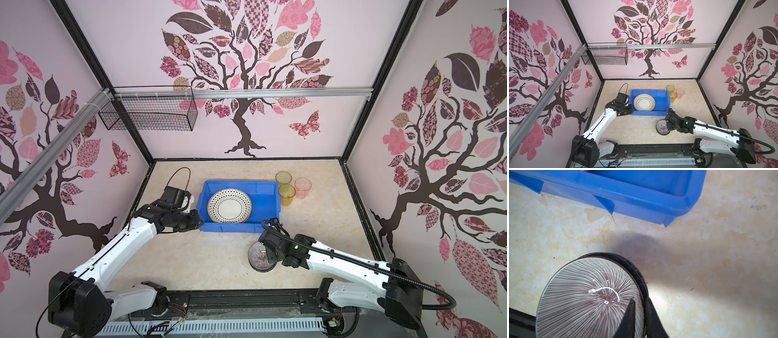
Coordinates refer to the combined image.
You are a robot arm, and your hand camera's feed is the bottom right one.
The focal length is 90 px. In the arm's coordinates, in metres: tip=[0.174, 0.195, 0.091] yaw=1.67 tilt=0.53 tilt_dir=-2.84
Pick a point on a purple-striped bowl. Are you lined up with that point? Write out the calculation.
Purple-striped bowl: at (590, 298)
Where the gripper would land: (638, 303)
Offset right in the picture ≈ -0.071 m
Offset up in the picture ≈ -0.011 m (measured in the arm's xy plane; from this camera angle, the point appears above the landing spot)
Picture right, in the arm's axes = (cos(yaw), sin(yaw)) = (cos(1.67), sin(1.67)) = (-0.099, 0.995)
Picture up, in the arm's axes = (-sin(yaw), cos(yaw)) = (-0.995, -0.099)
Move = offset right * picture right + offset up * picture up = -0.071 * (-0.099, 0.995) + (-0.011) * (-0.995, -0.099) = (0.018, -0.070) m
Goal = tip + move = (0.174, 0.195) + (0.018, -0.070) = (0.192, 0.125) m
Length of the move = sqrt(0.018^2 + (-0.070)^2) = 0.072 m
Lined up (within 0.02 m)? 0.072 >= 0.02, so no
